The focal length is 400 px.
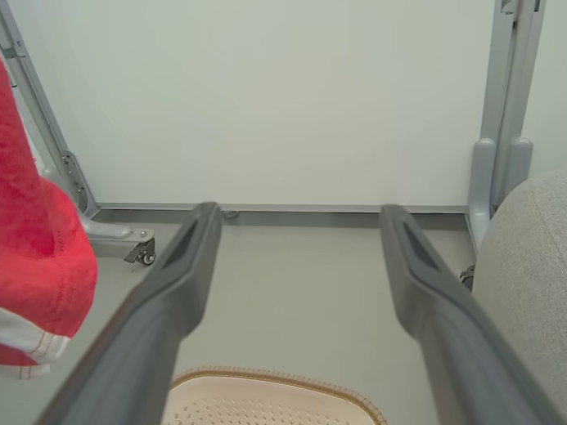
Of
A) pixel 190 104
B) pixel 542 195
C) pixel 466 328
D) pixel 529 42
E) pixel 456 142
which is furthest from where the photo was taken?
pixel 190 104

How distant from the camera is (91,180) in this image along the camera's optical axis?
3.559 ft

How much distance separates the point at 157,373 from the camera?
0.07 metres

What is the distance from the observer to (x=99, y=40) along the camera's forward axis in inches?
33.58

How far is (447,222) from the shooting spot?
93.8cm

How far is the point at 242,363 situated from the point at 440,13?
2.310 ft

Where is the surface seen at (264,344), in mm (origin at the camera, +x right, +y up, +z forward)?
(-35, -246, 753)

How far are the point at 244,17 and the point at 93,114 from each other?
0.45 m

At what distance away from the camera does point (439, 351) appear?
0.07 metres

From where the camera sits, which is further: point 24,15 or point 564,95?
point 24,15

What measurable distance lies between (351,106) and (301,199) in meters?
0.25

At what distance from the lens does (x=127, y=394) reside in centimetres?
6.3

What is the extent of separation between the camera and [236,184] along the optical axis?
976mm

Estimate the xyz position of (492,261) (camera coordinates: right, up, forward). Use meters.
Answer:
(0.252, -0.058, 0.480)

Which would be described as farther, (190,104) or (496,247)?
(190,104)

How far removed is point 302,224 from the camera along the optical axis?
1055 mm

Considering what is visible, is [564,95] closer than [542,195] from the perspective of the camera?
No

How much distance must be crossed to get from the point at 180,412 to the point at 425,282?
21.40 inches

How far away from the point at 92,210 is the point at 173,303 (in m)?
1.17

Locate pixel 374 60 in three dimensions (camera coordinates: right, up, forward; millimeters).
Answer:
(170, 285, 747)

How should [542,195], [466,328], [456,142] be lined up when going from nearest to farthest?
[466,328] → [542,195] → [456,142]

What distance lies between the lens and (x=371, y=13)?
0.71 m

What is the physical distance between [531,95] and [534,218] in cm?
40.5
